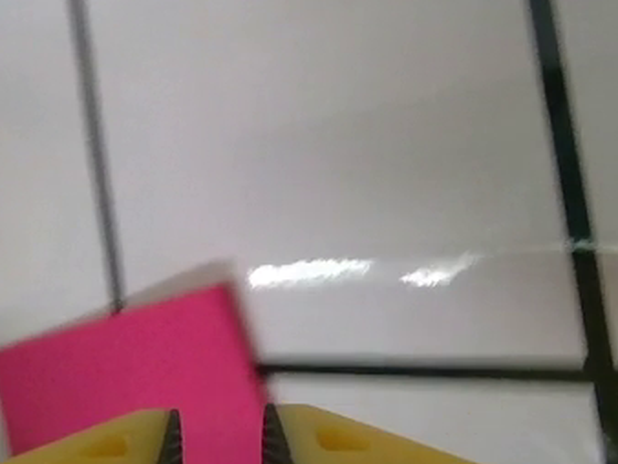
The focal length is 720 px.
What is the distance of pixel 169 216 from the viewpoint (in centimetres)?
15.4

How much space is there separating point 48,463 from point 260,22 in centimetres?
9.2

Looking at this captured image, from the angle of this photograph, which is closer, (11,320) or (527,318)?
(527,318)

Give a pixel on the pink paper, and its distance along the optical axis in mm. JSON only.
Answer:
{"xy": [145, 362], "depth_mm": 160}

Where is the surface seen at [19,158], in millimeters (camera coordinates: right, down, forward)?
(-75, -19, 179)

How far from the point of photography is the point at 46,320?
18.0 centimetres

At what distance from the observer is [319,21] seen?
130mm

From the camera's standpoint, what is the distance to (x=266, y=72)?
137mm

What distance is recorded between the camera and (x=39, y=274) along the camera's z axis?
179 mm

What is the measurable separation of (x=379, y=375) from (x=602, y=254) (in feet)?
0.141

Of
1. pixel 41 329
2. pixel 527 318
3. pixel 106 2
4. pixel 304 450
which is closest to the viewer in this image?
pixel 304 450

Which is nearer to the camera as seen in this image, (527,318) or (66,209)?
(527,318)

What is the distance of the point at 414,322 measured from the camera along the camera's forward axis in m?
0.128

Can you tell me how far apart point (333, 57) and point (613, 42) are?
1.77 inches

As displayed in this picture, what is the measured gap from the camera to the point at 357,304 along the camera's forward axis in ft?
0.438

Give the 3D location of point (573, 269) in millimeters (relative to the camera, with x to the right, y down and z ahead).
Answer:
(39, 5, 114)

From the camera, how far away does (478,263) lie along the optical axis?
12.1 cm

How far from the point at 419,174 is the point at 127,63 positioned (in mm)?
72
